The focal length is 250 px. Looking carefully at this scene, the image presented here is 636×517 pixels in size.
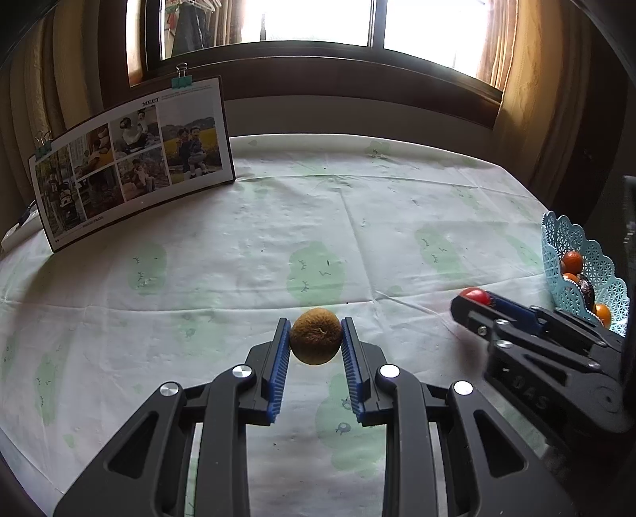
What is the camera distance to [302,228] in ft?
0.748

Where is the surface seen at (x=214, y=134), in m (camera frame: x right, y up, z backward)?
(-0.123, 0.156, -0.250)

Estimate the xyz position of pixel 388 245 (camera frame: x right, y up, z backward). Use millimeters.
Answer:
(68, 16, -219)

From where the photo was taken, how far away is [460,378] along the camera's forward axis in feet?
0.433

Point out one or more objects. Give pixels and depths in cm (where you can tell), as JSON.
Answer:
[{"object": "basket", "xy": [572, 254]}, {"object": "white tablecloth", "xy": [278, 222], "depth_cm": 23.4}, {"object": "tomato", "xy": [476, 296], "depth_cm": 14.7}, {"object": "brown fuzzy kiwi", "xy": [315, 336], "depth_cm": 10.8}, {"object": "clipped photo board", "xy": [131, 159], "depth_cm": 21.2}]

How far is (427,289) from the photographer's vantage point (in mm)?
185

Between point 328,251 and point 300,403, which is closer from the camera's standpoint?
point 300,403

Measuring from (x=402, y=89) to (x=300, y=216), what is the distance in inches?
23.70

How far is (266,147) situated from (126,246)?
24.5cm

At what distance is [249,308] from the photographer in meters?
0.167

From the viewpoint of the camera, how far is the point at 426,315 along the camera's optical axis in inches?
6.61

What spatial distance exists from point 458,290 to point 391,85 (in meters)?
0.632

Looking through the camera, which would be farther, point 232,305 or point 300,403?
point 232,305

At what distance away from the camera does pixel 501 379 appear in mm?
71

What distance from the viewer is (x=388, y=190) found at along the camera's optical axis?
0.287m

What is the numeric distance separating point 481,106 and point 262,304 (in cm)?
91.6

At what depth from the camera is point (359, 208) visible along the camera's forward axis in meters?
0.256

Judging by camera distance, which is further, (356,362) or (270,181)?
(270,181)
